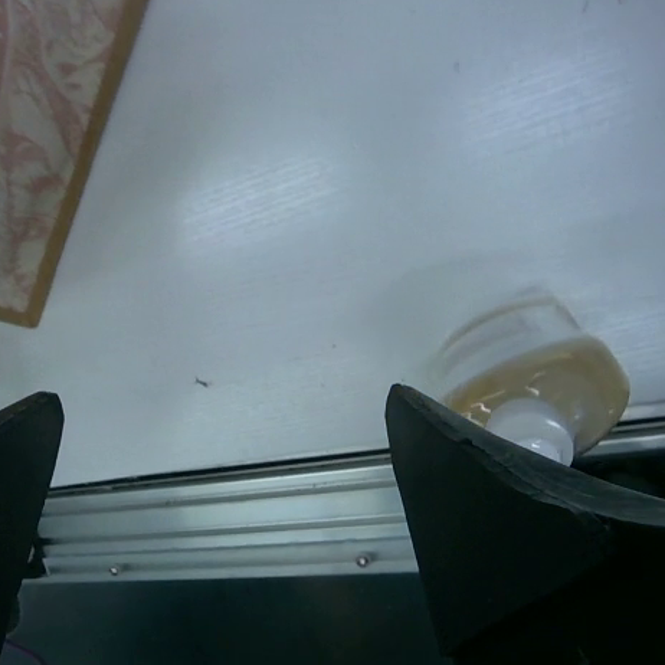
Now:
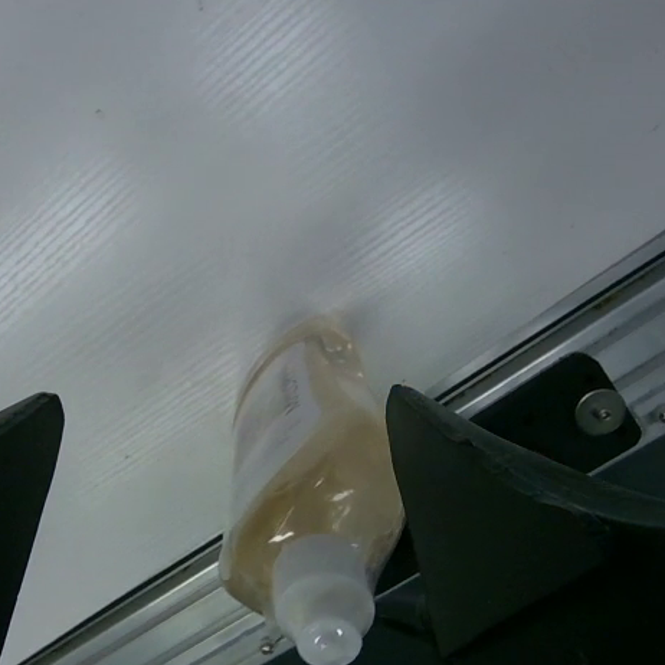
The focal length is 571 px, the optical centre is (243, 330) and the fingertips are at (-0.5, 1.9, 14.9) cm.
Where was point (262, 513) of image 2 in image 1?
[492, 378]
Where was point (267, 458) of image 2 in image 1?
[500, 352]
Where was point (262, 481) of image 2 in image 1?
[497, 361]
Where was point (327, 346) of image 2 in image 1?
[562, 311]
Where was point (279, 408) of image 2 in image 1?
[516, 332]
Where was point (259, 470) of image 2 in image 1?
[493, 357]
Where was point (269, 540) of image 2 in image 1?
[494, 394]
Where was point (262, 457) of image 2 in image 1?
[494, 352]
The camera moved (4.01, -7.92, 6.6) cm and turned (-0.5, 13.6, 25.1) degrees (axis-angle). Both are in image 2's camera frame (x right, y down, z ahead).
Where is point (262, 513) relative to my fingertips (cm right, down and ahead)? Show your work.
In image 1: (492, 378)
Lens distortion: small
With the camera's turn undone = (492, 378) rotated by (0.5, -13.6, -25.1) degrees = (343, 296)
Parallax in y = 296 − 513 = -217 px
Pixels from centre = 296 − 330 = -34 px
Depth = (focal length × move down − pixels from centre × move ahead) ÷ parallax = (571 × (-7.92) − (-34) × 6.6) ÷ (-217) = (-4522.32 − (-224.4)) ÷ (-217) = -4297.92 ÷ (-217) = 19.8 cm
Right of the camera = (x − centre x) × depth ÷ focal length = (262 − 243) × 19.8 ÷ 571 = 0.7 cm
Down from the camera = (y − centre y) × depth ÷ focal length = (513 − 330) × 19.8 ÷ 571 = 6.3 cm
Offset = (right, down, depth) − fingertips = (0.7, 6.3, 19.8) − (-0.5, 1.9, 14.9) = (1.2, 4.4, 4.9) cm
If I closed now, would that point be between the fingertips? no
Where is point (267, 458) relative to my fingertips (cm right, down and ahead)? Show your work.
In image 1: (500, 352)
Lens distortion: small
With the camera's turn undone = (500, 352) rotated by (0.5, -13.6, -25.1) degrees = (340, 271)
Parallax in y = 271 − 458 = -187 px
Pixels from centre = 271 − 330 = -59 px
Depth = (focal length × move down − pixels from centre × move ahead) ÷ parallax = (571 × (-7.92) − (-59) × 6.6) ÷ (-187) = (-4522.32 − (-389.4)) ÷ (-187) = -4132.92 ÷ (-187) = 22.1 cm
Right of the camera = (x − centre x) × depth ÷ focal length = (267 − 243) × 22.1 ÷ 571 = 0.9 cm
Down from the camera = (y − centre y) × depth ÷ focal length = (458 − 330) × 22.1 ÷ 571 = 5.0 cm
Offset = (right, down, depth) − fingertips = (0.9, 5.0, 22.1) − (-0.5, 1.9, 14.9) = (1.4, 3.1, 7.2) cm
If I closed now, would that point be between the fingertips? no
